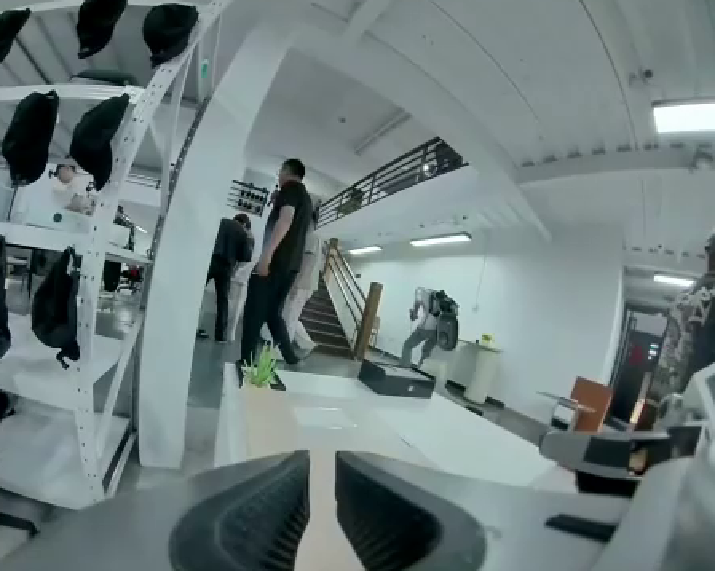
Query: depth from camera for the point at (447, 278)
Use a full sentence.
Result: The estimated depth of the point at (447, 278) from the camera is 4.32 meters.
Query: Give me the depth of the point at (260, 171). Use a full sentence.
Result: The camera sees the point at (260, 171) at a depth of 6.07 meters.
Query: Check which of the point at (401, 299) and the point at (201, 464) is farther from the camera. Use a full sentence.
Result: Between the point at (401, 299) and the point at (201, 464), the greater distance from the camera belongs to the point at (401, 299).
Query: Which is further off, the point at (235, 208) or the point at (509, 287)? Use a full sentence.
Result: When the point at (235, 208) and the point at (509, 287) are compared by camera distance, the farther is the point at (235, 208).
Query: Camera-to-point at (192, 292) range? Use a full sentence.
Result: The point at (192, 292) lies at roughly 0.93 meters from the camera.
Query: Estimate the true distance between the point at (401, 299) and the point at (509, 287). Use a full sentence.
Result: From the point at (401, 299) to the point at (509, 287) it is 2.10 meters.
